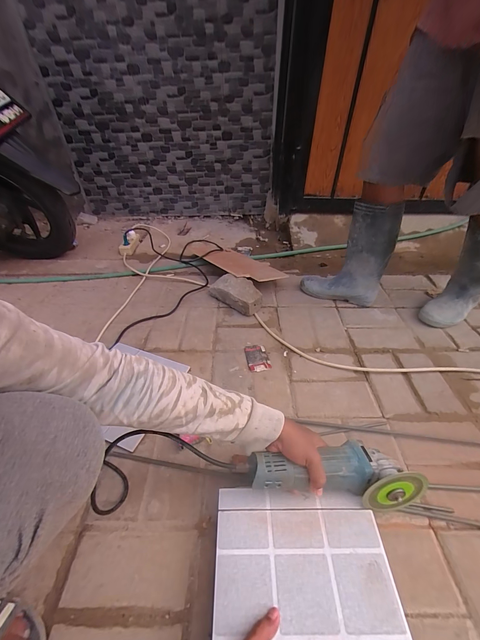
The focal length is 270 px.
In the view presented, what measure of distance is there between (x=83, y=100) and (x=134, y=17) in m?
0.411

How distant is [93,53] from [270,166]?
0.947 metres

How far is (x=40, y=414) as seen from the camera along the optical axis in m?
0.227

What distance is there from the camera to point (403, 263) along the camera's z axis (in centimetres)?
130.6

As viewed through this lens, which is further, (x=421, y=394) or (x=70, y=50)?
(x=70, y=50)

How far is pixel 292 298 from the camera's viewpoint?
103.3 centimetres

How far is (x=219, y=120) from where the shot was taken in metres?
1.392

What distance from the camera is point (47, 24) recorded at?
110.9 cm

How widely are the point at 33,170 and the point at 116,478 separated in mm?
1030

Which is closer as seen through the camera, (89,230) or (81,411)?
(81,411)

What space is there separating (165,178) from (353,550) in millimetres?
1740

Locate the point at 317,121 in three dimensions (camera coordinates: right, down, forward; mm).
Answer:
(334, -855, 1154)

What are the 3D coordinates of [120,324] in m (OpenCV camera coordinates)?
(-0.408, 0.017, 0.910)

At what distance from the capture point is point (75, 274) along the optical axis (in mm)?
1151

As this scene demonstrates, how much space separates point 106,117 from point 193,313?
1.185m

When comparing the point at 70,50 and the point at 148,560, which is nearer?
the point at 148,560

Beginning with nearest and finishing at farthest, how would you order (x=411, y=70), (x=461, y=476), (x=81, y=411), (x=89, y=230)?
(x=81, y=411) → (x=461, y=476) → (x=411, y=70) → (x=89, y=230)

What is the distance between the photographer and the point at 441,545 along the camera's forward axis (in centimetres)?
47.3

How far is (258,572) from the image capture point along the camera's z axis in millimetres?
384

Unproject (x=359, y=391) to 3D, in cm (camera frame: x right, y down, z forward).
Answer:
(31.6, 19.0, 70.6)

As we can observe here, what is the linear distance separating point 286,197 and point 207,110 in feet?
1.926

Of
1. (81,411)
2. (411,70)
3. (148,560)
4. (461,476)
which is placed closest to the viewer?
(81,411)

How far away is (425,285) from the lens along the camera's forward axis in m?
1.103
